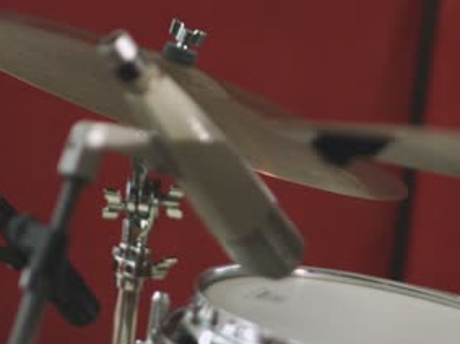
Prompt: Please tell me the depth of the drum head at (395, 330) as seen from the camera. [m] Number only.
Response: 1.08

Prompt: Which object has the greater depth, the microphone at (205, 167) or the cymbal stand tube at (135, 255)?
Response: cymbal stand tube

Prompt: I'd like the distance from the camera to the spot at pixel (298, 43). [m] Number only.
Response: 1.57

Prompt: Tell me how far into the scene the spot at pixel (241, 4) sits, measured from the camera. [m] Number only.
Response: 1.53

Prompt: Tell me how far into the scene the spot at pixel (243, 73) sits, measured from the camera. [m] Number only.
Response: 1.55

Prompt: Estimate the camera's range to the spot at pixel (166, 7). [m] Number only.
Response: 1.49

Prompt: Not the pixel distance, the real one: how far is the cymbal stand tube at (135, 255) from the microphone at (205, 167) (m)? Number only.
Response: 0.29

